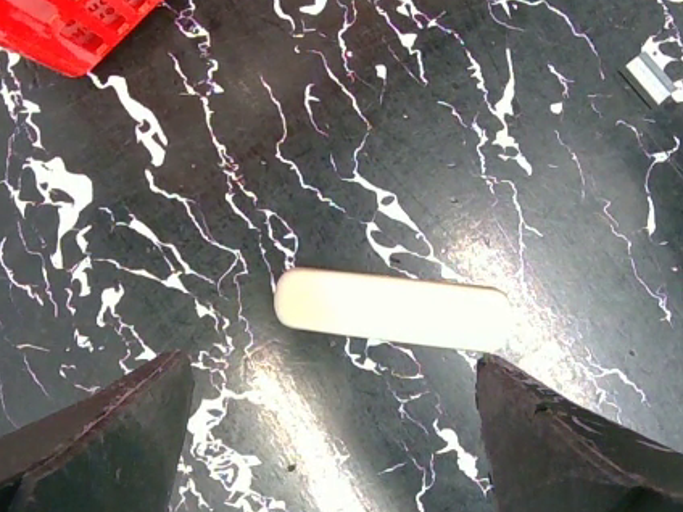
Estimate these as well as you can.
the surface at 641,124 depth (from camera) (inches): 12.6
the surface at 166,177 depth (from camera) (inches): 12.8
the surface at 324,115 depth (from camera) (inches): 12.7
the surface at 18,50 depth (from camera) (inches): 10.3
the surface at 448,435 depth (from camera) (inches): 12.4
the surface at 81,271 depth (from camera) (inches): 12.7
